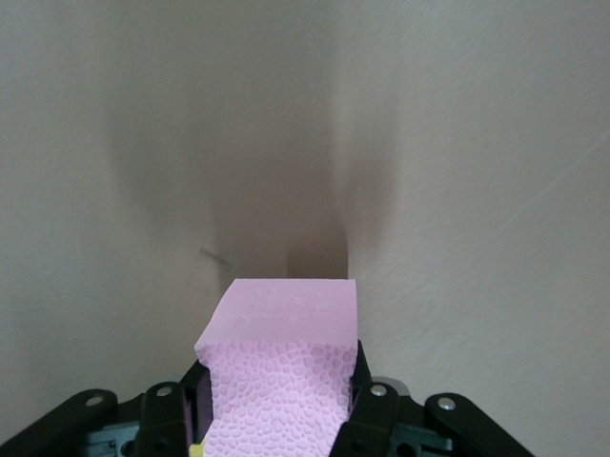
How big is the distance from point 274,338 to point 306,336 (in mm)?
11

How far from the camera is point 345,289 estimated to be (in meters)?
0.164

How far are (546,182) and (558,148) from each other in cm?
1.7

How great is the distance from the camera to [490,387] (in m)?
0.206

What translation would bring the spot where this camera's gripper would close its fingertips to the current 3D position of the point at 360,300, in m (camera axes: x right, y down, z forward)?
(0.039, -0.025, 0.038)

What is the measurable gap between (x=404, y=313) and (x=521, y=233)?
0.237 ft

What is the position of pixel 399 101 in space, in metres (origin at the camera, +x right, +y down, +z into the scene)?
(0.044, -0.063, 0.176)

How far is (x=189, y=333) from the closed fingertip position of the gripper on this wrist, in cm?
8.1

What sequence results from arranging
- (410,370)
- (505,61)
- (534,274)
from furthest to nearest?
(410,370), (534,274), (505,61)

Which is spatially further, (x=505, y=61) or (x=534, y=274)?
(x=534, y=274)

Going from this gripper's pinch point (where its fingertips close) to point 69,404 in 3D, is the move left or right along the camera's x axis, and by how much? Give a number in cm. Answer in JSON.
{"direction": "left", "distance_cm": 5.9}

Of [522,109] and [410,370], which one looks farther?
[410,370]

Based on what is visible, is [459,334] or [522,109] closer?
[522,109]

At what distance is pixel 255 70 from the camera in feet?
0.589

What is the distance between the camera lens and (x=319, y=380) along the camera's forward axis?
127 mm

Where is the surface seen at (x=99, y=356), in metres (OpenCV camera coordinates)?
(-0.130, 0.078, 0.229)

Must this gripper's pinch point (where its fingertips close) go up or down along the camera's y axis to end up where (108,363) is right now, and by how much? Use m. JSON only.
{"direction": "down", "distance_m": 0.020}

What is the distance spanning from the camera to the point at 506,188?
18.0 cm

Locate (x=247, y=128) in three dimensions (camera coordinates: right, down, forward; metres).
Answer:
(-0.031, -0.053, 0.186)

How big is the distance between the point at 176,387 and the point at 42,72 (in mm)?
180

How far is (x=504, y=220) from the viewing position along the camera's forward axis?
0.604ft

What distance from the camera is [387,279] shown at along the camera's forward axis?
198 millimetres

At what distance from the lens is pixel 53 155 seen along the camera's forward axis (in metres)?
0.200

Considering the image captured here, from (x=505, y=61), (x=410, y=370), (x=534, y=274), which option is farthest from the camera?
(x=410, y=370)

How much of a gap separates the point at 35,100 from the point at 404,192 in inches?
7.85

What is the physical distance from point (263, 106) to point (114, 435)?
0.148 m

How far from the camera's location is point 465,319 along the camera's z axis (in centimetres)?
19.8
